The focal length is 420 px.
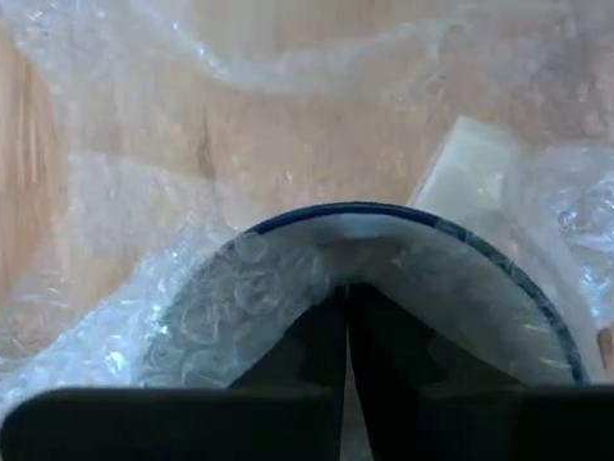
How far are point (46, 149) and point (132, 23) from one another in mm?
74

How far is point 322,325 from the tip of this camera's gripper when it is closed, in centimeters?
3.3

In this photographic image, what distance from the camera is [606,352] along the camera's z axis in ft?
0.524

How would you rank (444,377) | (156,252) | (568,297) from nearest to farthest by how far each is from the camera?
(444,377)
(568,297)
(156,252)

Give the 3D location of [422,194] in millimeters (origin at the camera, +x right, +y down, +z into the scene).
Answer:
(48, -15, 174)

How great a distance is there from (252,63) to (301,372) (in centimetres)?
16.2

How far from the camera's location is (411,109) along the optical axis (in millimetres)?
176

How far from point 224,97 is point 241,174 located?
0.119 feet

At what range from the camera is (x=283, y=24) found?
7.35 inches

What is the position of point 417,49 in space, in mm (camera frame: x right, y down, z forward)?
(47, -77, 176)

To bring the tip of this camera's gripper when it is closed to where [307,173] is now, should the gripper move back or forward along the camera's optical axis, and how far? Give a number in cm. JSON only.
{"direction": "forward", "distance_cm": 7.4}

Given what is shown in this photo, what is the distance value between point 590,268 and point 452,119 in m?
0.080

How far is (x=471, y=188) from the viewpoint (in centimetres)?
16.9

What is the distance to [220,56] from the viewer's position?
0.191 m

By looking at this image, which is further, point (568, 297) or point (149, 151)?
point (149, 151)

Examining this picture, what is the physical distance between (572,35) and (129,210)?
206mm

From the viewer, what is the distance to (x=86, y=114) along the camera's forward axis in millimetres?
202

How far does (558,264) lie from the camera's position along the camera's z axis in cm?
16.3

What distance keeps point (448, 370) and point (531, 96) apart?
0.148 m

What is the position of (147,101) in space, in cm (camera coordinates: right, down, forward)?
(-7.5, -6.1, 19.7)

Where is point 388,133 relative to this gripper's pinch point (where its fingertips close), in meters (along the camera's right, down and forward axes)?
(0.023, -0.060, 0.068)

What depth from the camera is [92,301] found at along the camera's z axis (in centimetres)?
19.8

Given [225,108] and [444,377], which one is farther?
[225,108]

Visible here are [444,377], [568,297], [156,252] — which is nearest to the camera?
[444,377]

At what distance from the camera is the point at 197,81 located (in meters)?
0.193

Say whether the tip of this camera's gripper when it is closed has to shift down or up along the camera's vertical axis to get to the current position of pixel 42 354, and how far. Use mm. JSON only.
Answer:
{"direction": "down", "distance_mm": 41}
